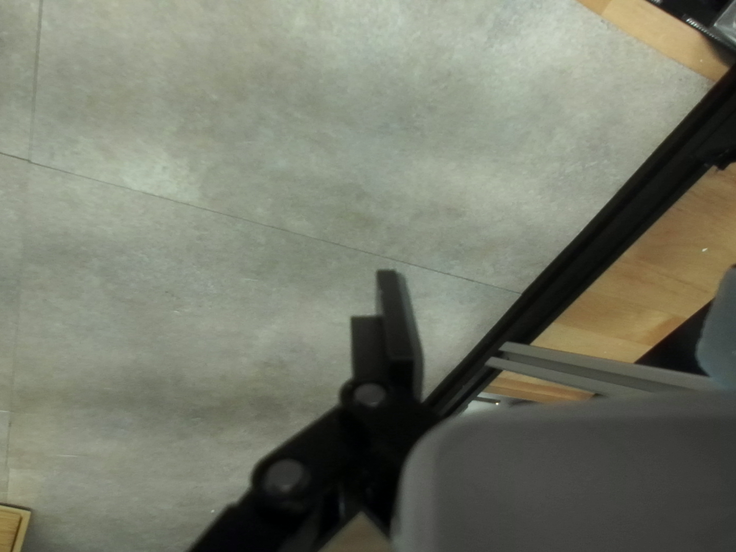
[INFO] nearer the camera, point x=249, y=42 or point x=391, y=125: Point x=249, y=42.
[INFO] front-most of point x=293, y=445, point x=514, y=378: Point x=293, y=445.
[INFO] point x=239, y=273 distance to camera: 13.2 inches.
